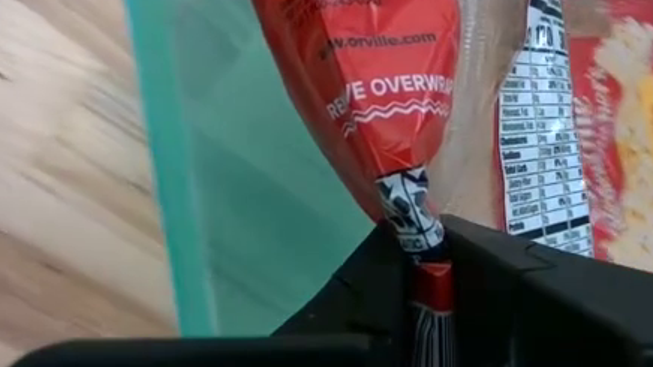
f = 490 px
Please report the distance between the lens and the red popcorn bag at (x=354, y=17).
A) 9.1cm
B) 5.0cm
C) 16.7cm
A
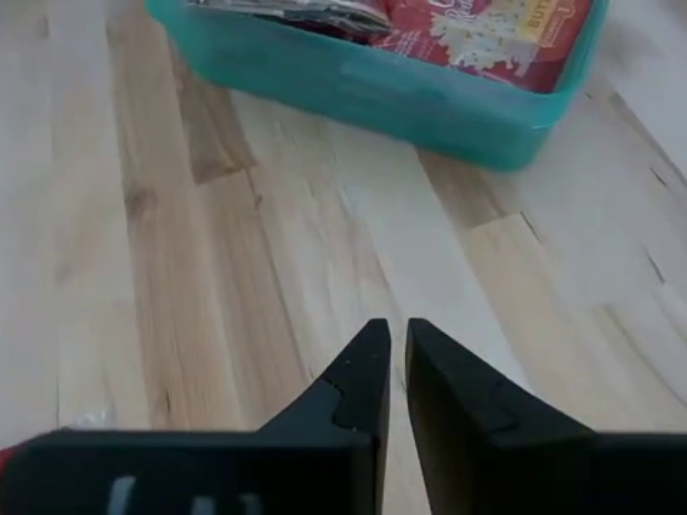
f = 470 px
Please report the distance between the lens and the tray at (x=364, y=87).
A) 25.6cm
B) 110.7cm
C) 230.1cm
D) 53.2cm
A
